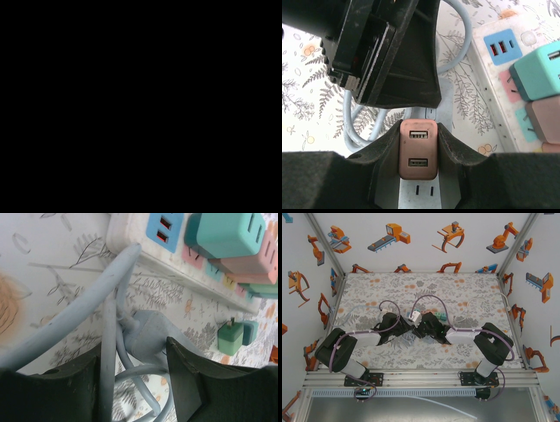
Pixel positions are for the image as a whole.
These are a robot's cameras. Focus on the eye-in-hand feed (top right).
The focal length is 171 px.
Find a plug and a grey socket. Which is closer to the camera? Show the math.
Plug: pixel (418, 150), depth ≈ 11.2 cm
Grey socket: pixel (424, 198), depth ≈ 16.5 cm
Compare the depths: 11.2 < 16.5
Closer: plug
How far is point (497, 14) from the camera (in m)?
0.22
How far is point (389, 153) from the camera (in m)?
0.08
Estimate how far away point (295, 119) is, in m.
0.20
